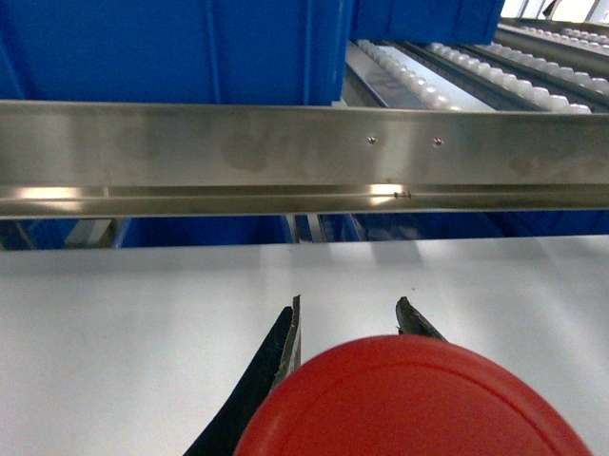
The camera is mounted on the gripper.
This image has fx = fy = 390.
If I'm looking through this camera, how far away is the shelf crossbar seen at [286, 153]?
0.315 m
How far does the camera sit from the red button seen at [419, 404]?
0.072 m
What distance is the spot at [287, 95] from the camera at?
0.295 m
